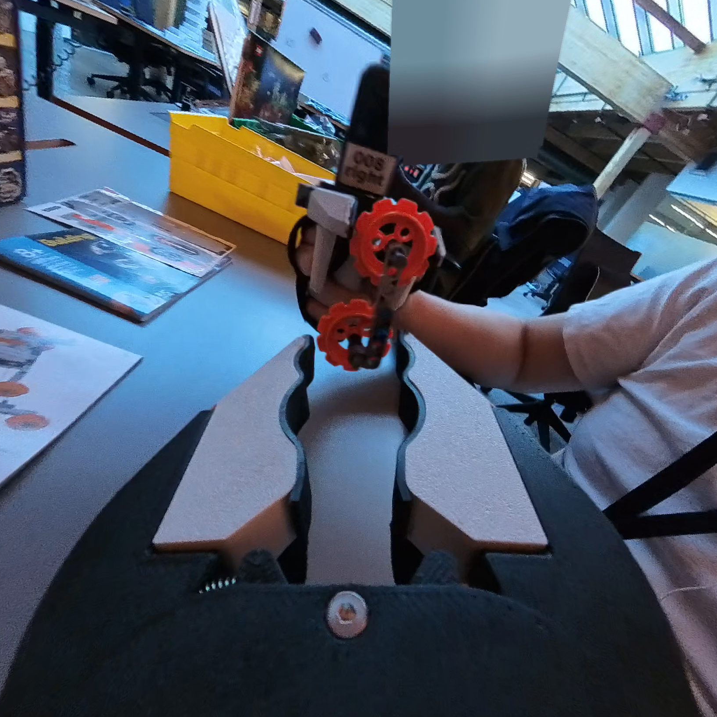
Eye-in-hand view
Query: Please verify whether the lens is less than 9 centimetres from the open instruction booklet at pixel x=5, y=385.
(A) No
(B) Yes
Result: A
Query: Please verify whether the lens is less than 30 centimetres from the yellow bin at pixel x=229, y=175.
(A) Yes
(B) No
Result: B
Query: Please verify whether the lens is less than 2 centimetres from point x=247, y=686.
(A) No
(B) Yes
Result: A
